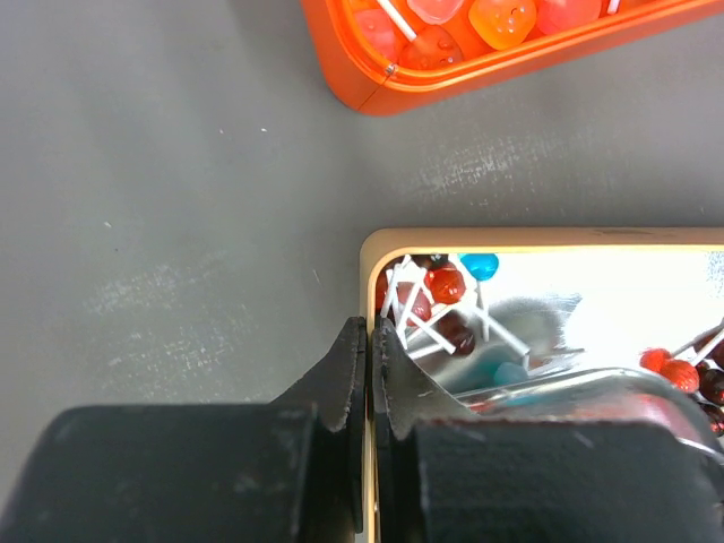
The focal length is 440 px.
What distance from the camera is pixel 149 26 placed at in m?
0.146

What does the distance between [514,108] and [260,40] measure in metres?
0.098

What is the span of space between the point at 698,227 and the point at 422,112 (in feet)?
0.404

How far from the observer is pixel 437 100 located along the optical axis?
0.158 metres

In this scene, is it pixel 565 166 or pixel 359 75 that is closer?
pixel 359 75

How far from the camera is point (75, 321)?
163 mm

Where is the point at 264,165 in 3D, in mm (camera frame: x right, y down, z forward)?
(-38, -39, 162)

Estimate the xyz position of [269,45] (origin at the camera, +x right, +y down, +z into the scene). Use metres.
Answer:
(-0.034, -0.079, 0.153)

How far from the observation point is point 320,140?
0.163 metres

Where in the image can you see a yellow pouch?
(509, 238)

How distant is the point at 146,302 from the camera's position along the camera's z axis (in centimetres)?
16.6

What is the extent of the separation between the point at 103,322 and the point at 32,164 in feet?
0.197

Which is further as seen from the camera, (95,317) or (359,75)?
(95,317)

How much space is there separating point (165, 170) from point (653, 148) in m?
0.195

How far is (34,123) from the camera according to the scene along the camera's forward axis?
147 mm

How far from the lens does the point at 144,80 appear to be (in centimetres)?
15.0

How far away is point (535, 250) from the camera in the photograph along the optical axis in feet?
0.423
